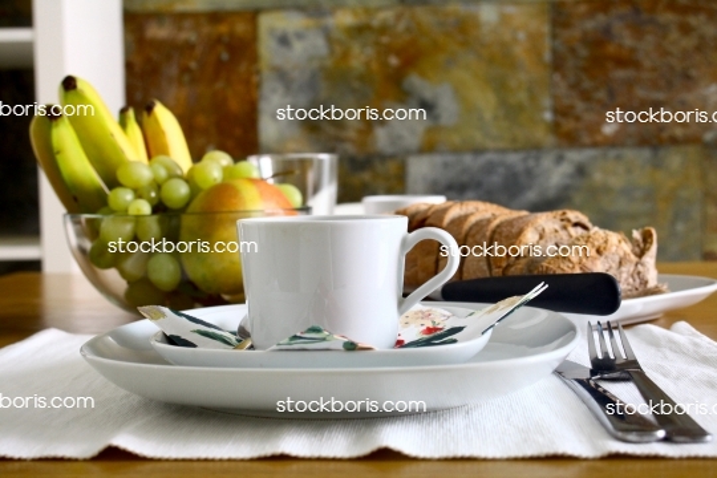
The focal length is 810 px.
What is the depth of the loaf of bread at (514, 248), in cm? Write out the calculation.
Opposite edges: (407, 255), (656, 263)
Real size ≈ 27.0 cm
Size in pixels = √((656 - 407)² + (263 - 255)²) = 249 px
Distance from the camera = focal length × real size / size in pixels = 810 × 27.0 / 249 = 87.8 cm
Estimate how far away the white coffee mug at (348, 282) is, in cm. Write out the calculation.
Opposite edges: (241, 269), (457, 269)
Real size ≈ 14.2 cm
Size in pixels = 457 - 241 = 216 px
Distance from the camera = focal length × real size / size in pixels = 810 × 14.2 / 216 = 53.2 cm
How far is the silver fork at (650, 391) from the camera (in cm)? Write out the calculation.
Opposite edges: (589, 321), (687, 443)
Real size ≈ 9.7 cm
Size in pixels = √((687 - 589)² + (443 - 321)²) = 156 px
Distance from the camera = focal length × real size / size in pixels = 810 × 9.7 / 156 = 50.4 cm
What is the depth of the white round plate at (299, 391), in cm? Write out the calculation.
Opposite edges: (82, 356), (578, 341)
Real size ≈ 26.3 cm
Size in pixels = √((578 - 82)² + (356 - 341)²) = 496 px
Distance from the camera = focal length × real size / size in pixels = 810 × 26.3 / 496 = 42.9 cm
